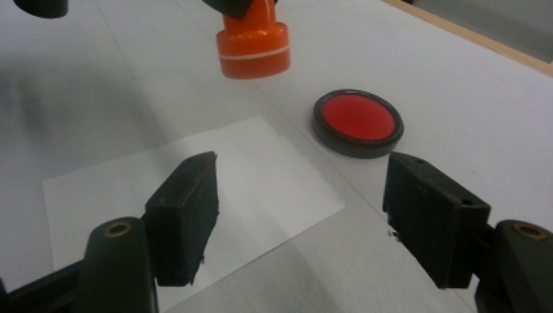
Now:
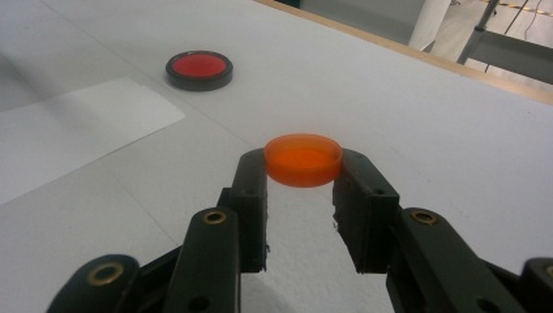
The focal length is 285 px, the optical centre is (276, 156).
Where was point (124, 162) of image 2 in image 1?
[269, 287]
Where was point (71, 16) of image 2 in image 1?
[198, 16]
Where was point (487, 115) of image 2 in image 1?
out of view
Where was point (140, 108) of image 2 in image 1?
[282, 179]
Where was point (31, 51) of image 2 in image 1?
[158, 63]
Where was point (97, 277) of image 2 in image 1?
on the gripper
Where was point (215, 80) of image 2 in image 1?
[381, 147]
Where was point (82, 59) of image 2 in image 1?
[210, 81]
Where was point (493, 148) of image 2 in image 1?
out of view
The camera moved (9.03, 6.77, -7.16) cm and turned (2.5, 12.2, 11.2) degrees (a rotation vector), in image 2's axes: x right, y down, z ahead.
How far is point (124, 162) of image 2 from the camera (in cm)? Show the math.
Same point in image 1: (269, 287)
Lens distortion: small
Corrected for the turn = (269, 287) rotated by (-2.5, -12.2, -11.2) degrees = (235, 310)
Disparity in y = 310 − 162 = 148 px
Pixels from centre = 310 − 156 = 154 px
Depth = (focal length × move down − pixels from centre × move ahead) / disparity = (285 × 6.77 − 154 × (-7.16)) / 148 = (1929.45 − (-1102.64)) / 148 = 3032.09 / 148 = 20.5 cm
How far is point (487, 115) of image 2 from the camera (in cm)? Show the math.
Same point in image 1: out of view, so can't triangulate
Estimated depth ≈ 29.4 cm
